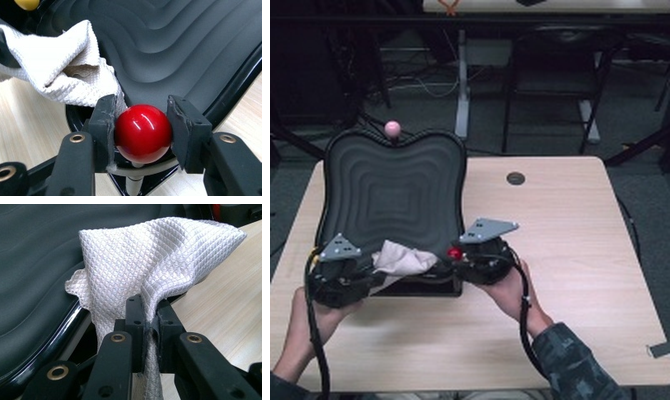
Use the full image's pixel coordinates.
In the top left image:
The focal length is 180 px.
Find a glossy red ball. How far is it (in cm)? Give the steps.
Pixel: (142, 132)
Edges: (127, 109), (158, 157)
Size in pixels = sqrt((158 - 127)^2 + (157 - 109)^2) = 57 px
Physical size ≈ 2.7 cm
Distance = focal length * physical size / size in pixels = 180 * 2.7 / 57 = 8.5 cm
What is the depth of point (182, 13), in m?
0.163
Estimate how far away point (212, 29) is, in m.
0.145
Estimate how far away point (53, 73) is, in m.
0.128
